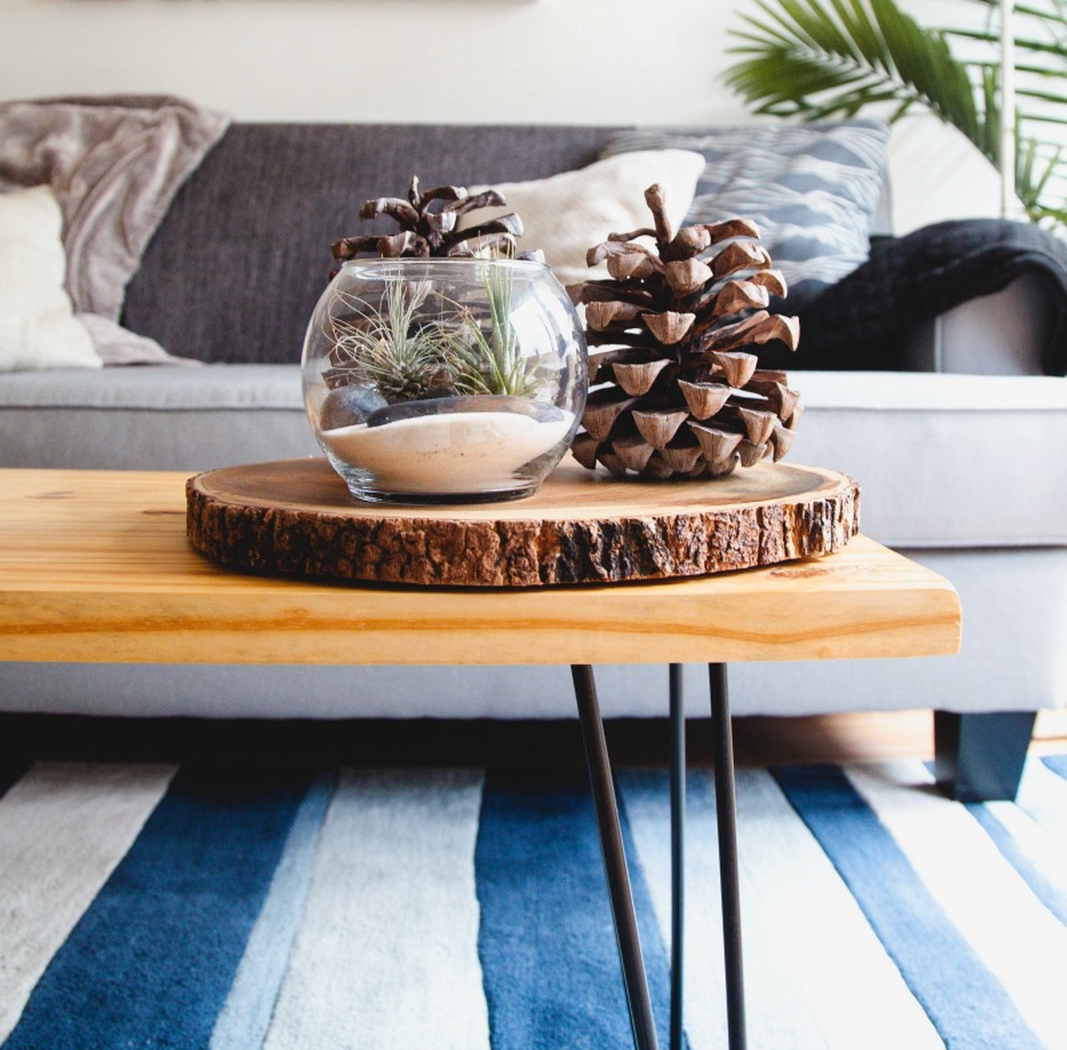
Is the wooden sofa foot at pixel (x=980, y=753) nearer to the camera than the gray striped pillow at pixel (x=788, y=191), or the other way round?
The wooden sofa foot.
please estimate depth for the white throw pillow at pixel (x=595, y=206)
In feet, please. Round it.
Approximately 6 feet.
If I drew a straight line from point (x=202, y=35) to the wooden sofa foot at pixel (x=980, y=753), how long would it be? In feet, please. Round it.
Approximately 5 feet.
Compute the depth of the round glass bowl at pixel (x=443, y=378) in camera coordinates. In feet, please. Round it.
Approximately 3 feet.
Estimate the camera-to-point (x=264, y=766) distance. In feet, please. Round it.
Approximately 5 feet.
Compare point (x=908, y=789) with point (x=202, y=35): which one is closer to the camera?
Point (x=908, y=789).
